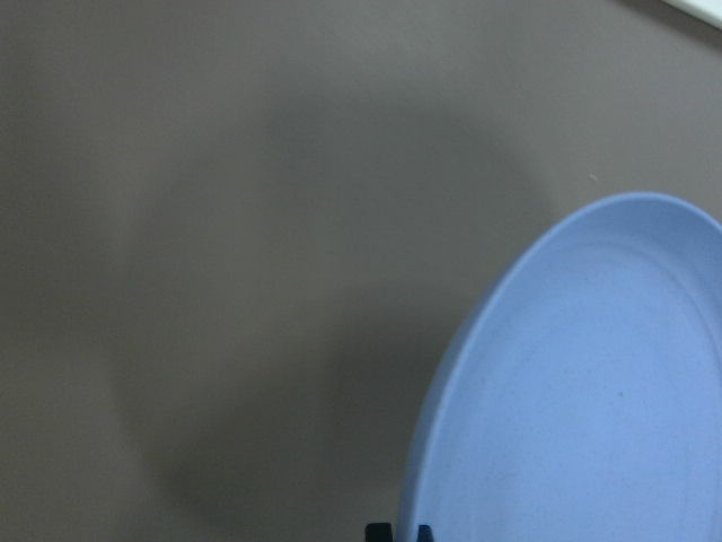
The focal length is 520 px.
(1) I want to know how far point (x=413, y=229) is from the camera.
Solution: 25.8 centimeters.
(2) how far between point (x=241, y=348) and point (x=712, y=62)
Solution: 35.8 centimeters.
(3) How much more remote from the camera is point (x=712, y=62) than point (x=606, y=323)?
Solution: 14.2 centimeters.
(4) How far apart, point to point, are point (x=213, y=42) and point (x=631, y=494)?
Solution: 24.8 centimeters.
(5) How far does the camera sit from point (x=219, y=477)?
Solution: 22.2 centimeters.
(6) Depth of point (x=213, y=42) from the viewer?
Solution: 21.1 centimeters.
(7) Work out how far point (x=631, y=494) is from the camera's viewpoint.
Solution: 21.1 centimeters.
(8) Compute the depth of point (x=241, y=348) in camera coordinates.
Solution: 22.4 centimeters.
